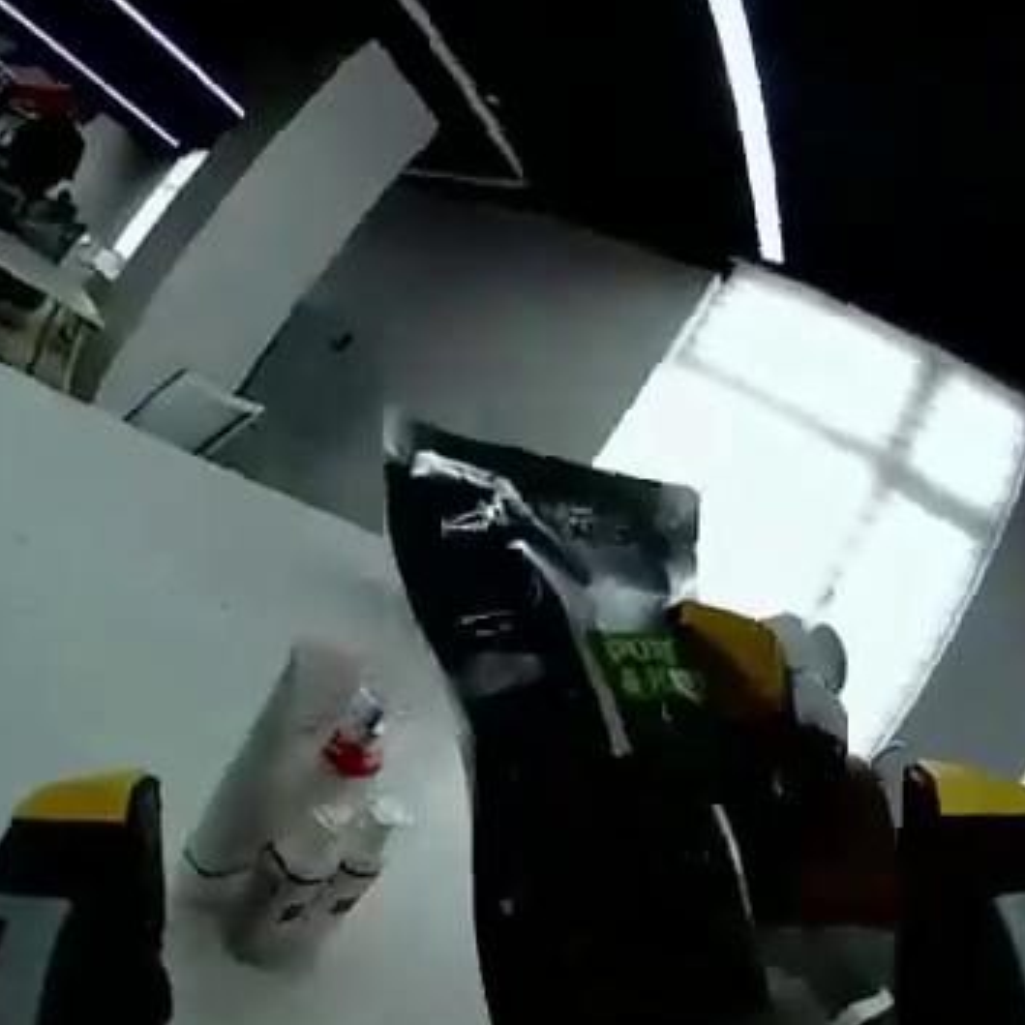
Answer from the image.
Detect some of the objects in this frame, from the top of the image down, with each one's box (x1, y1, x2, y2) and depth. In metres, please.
white chair: [125, 369, 264, 459]; 1.206 m
white plastic bottle: [311, 796, 412, 947]; 0.278 m
white plastic bottle: [226, 807, 348, 967]; 0.246 m

